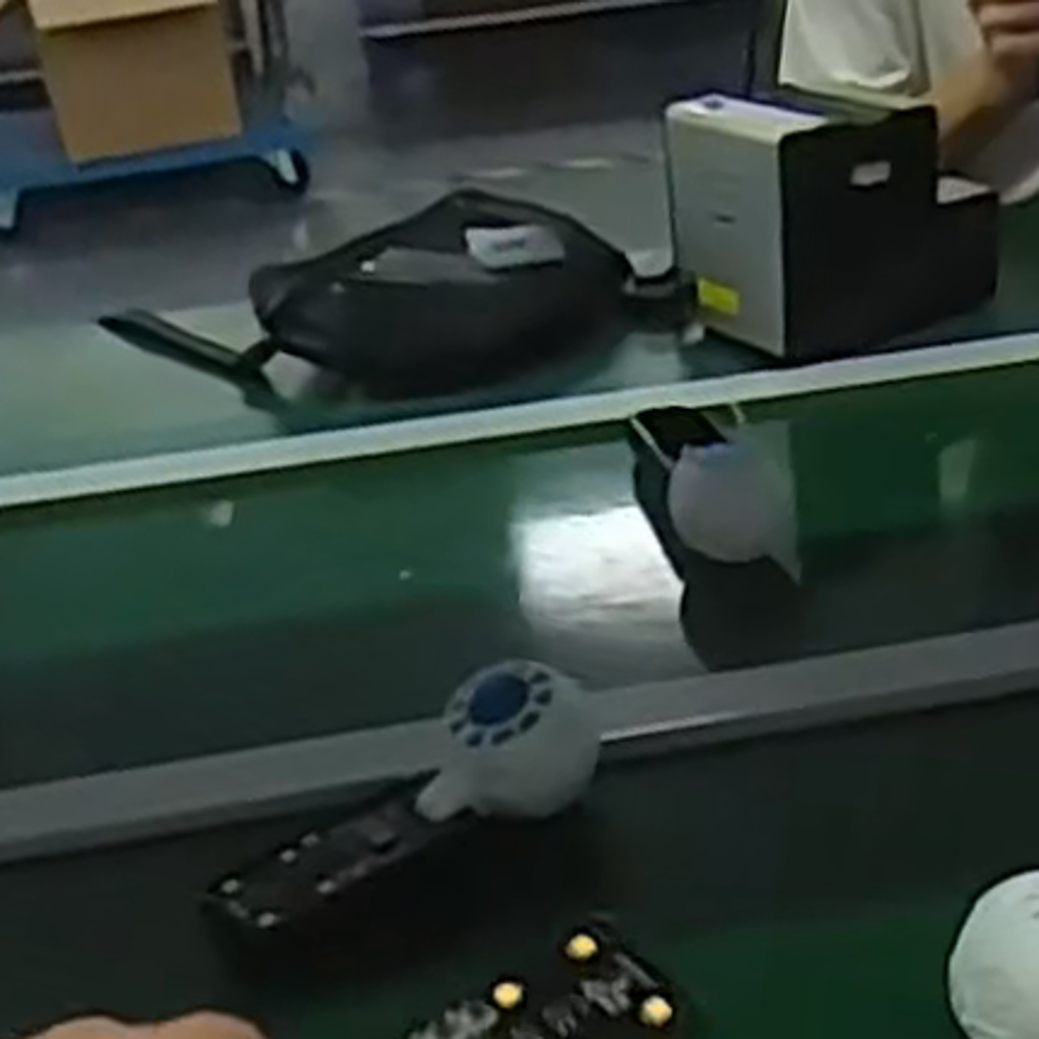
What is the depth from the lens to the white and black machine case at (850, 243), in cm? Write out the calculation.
Edge pixels: (668, 226), (998, 226)
Physical size across the view: about 21.8 cm
Apparent size = 998 - 668 = 330 px
Focal length: about 1710 px
Distance = focal length * physical size / apparent size = 1710 * 21.8 / 330 = 113.0 cm
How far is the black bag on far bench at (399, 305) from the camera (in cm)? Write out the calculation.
Edge pixels: (100, 323), (634, 273)
Physical size across the view: about 37.0 cm
Apparent size = sqrt((634 - 100)^2 + (323 - 273)^2) = 536 px
Distance = focal length * physical size / apparent size = 1710 * 37.0 / 536 = 118.0 cm
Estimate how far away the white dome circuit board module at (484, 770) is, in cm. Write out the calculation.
Edge pixels: (244, 949), (578, 682)
Physical size across the view: about 17.0 cm
Apparent size = sqrt((578 - 244)^2 + (949 - 682)^2) = 428 px
Distance = focal length * physical size / apparent size = 1710 * 17.0 / 428 = 67.9 cm
